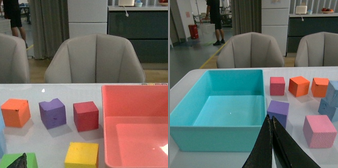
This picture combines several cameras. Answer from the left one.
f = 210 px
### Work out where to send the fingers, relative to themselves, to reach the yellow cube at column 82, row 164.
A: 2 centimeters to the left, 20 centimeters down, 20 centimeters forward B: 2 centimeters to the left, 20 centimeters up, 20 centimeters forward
A: 2 centimeters to the left, 20 centimeters down, 20 centimeters forward

